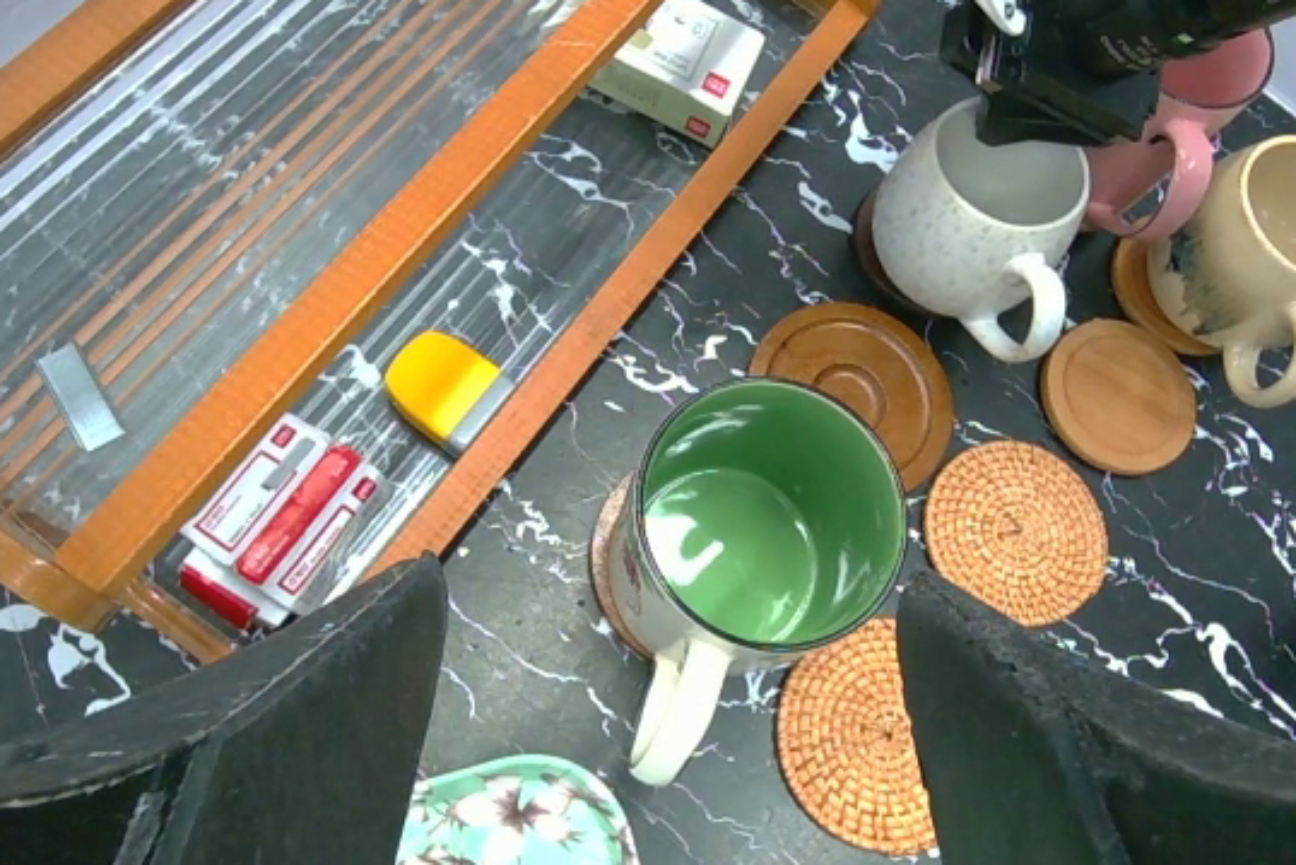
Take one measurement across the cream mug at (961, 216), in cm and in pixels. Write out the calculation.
Physical size ≈ 9.2 cm
Opposite edges: (884, 180), (1058, 263)
Size in pixels = √((1058 - 884)² + (263 - 180)²) = 193 px
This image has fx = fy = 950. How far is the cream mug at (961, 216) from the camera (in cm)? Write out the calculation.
Distance from the camera = focal length · physical size / size in pixels = 950 · 9.2 / 193 = 45.3 cm
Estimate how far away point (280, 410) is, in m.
0.295
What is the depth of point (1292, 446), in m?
0.528
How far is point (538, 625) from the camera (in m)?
0.434
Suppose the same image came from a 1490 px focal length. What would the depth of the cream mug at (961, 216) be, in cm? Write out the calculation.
Distance from the camera = focal length · physical size / size in pixels = 1490 · 9.2 / 193 = 71.0 cm
